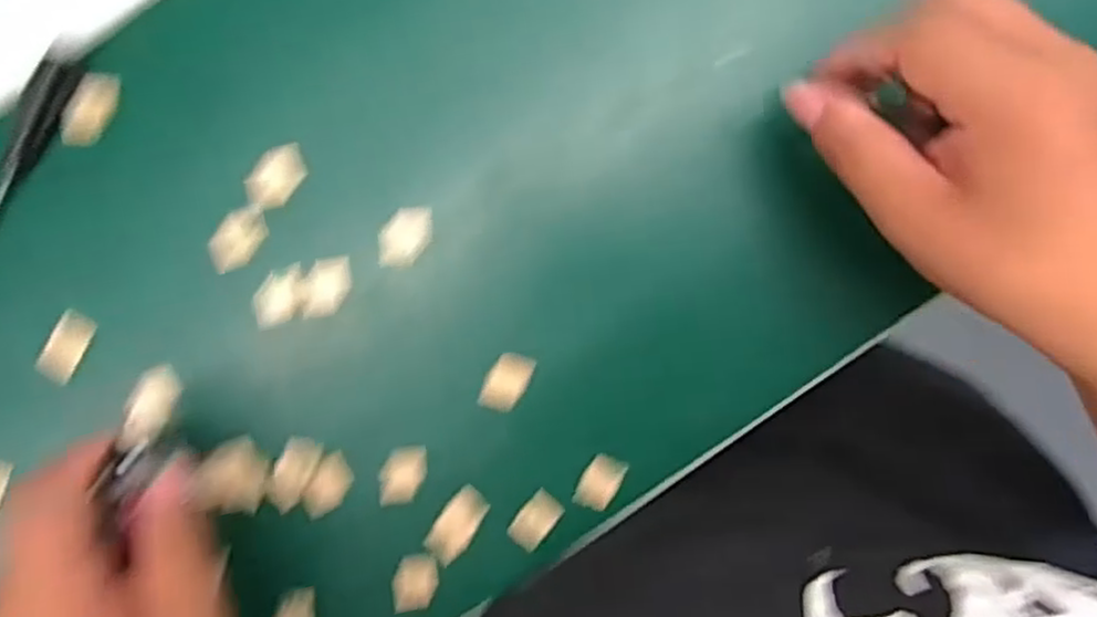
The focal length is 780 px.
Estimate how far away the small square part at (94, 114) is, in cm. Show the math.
Endpoints: (108, 74), (72, 146)
Real span ≈ 3.4 cm
Span in the image = sqrt((108 - 72)^2 + (146 - 74)^2) = 80 px
Distance from the camera = focal length * real span / span in the image = 780 * 3.4 / 80 = 33.1 cm
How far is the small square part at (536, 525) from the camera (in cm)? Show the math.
Endpoints: (554, 497), (516, 545)
Real span ≈ 2.7 cm
Span in the image = sqrt((554 - 516)^2 + (545 - 497)^2) = 61 px
Distance from the camera = focal length * real span / span in the image = 780 * 2.7 / 61 = 34.5 cm
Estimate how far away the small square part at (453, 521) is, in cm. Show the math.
Endpoints: (479, 493), (435, 559)
Real span ≈ 3.6 cm
Span in the image = sqrt((479 - 435)^2 + (559 - 493)^2) = 79 px
Distance from the camera = focal length * real span / span in the image = 780 * 3.6 / 79 = 35.5 cm
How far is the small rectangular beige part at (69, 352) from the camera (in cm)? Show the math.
Endpoints: (84, 316), (49, 380)
Real span ≈ 3.2 cm
Span in the image = sqrt((84 - 49)^2 + (380 - 316)^2) = 73 px
Distance from the camera = focal length * real span / span in the image = 780 * 3.2 / 73 = 34.2 cm
